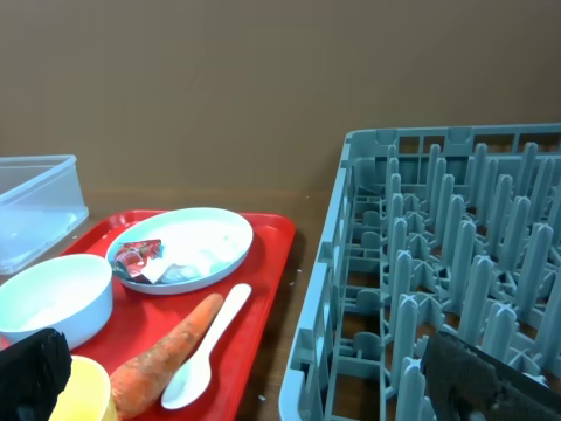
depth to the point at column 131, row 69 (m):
0.597
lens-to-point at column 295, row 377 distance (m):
0.189
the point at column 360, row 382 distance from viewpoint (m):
0.296
